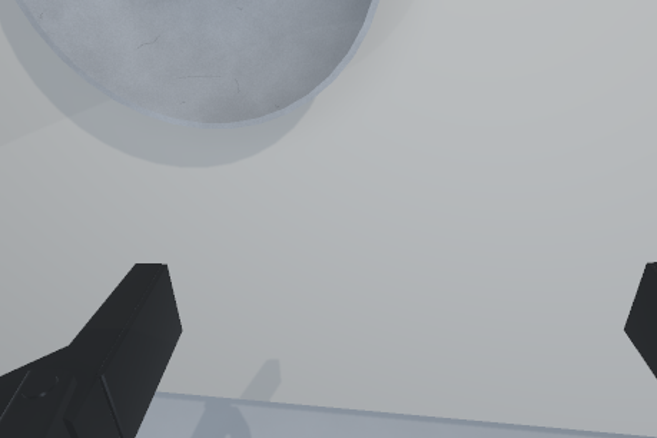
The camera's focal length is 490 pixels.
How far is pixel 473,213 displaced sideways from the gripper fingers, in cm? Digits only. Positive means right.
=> 6
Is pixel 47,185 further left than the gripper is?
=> Yes
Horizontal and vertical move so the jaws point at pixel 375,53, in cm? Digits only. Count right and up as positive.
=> (0, 2)
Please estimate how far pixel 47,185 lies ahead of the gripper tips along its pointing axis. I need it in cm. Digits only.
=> 17
